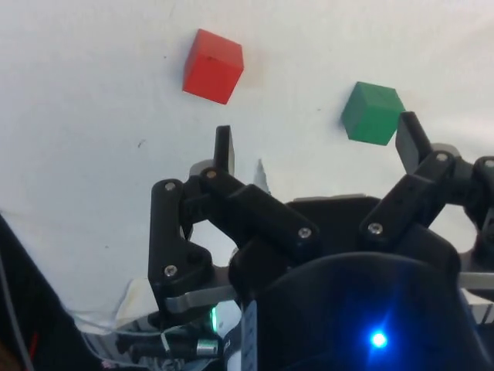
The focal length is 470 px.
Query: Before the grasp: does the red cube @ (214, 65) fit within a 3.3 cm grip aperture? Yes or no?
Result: No.
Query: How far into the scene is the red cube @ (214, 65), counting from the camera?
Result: The red cube @ (214, 65) lies at roughly 46.8 cm from the camera.
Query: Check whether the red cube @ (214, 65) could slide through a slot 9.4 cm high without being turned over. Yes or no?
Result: Yes.
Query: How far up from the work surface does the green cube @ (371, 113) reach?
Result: As it sits, the green cube @ (371, 113) is 5.2 cm tall.
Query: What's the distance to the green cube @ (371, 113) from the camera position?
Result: The range from the camera to the green cube @ (371, 113) is 51.9 cm.
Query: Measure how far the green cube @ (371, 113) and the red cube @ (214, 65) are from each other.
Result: Measured in 3D, the distance from the green cube @ (371, 113) to the red cube @ (214, 65) is 18.2 cm.
